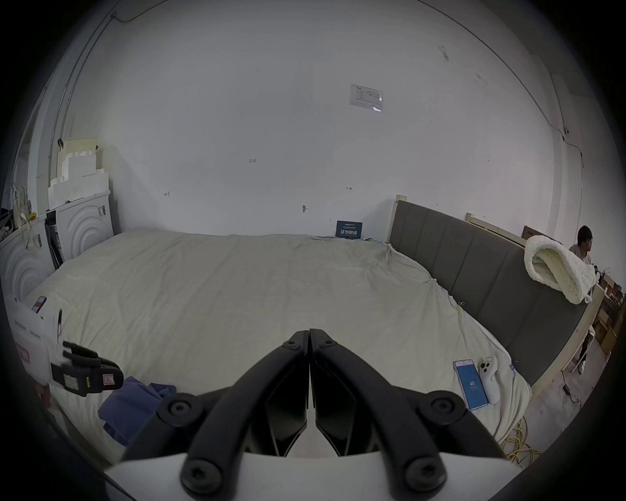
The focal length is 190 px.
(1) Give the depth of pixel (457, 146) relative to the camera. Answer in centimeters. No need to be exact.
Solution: 100
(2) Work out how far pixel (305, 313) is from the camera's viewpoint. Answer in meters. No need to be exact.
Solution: 0.50
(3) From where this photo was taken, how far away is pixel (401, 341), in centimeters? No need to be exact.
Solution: 41
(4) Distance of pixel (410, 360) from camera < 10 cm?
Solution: No.
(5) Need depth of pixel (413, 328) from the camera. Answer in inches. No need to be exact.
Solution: 18
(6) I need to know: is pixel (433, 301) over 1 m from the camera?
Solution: No.
